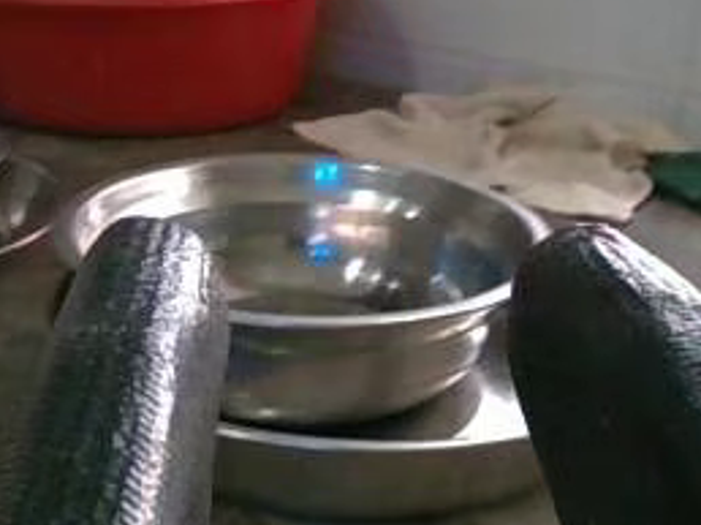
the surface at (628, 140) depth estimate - 0.64m
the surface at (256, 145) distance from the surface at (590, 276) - 0.58m
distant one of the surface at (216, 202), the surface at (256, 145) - The surface at (256, 145)
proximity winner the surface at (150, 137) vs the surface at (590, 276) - The surface at (590, 276)
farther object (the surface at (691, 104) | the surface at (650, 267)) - The surface at (691, 104)
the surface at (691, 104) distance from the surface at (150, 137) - 0.32m
